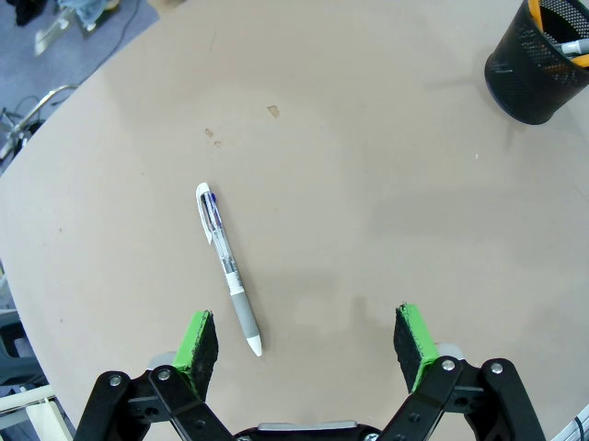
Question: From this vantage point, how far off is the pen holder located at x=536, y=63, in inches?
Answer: 6.5 in

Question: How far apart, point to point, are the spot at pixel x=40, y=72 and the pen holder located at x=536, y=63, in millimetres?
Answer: 2236 mm

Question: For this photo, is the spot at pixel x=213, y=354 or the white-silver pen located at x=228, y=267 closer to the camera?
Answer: The spot at pixel x=213, y=354

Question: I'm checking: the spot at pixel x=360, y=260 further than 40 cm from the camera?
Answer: No

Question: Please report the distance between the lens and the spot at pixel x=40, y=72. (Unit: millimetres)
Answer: 1410 mm

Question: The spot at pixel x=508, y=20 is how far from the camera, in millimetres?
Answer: 242 mm

